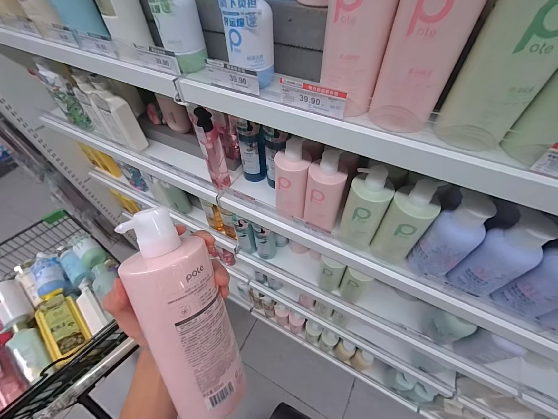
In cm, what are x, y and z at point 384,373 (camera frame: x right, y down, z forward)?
(47.2, 73.4, 113.2)

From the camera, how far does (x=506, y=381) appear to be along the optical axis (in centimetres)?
65.0

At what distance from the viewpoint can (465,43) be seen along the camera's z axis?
0.272m

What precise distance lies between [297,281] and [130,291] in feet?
2.291

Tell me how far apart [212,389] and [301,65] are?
46.3cm

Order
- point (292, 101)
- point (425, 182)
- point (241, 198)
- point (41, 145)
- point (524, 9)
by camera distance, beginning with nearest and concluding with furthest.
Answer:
point (524, 9) < point (292, 101) < point (425, 182) < point (241, 198) < point (41, 145)

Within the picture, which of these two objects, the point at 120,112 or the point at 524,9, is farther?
the point at 120,112

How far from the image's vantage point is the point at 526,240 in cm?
38.7

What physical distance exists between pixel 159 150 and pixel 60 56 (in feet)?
1.045

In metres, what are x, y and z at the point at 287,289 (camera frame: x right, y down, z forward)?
(0.037, 0.345, 1.087)

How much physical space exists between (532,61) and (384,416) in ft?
4.809

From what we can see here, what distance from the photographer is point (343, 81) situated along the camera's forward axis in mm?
329

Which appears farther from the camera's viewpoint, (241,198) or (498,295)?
(241,198)

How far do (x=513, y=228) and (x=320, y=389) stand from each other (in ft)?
4.062

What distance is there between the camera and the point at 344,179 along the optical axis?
19.75 inches

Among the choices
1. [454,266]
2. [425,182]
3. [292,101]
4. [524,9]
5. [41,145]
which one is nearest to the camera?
[524,9]

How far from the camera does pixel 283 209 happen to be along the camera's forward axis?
60.0 centimetres

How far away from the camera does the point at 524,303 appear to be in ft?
1.454

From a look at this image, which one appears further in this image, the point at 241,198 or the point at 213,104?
the point at 241,198

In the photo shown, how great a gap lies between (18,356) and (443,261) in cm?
108.9

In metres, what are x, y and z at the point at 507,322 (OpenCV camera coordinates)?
(0.444, 0.220, 0.492)

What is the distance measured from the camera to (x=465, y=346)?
0.658 m

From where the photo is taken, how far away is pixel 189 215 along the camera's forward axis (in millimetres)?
1025
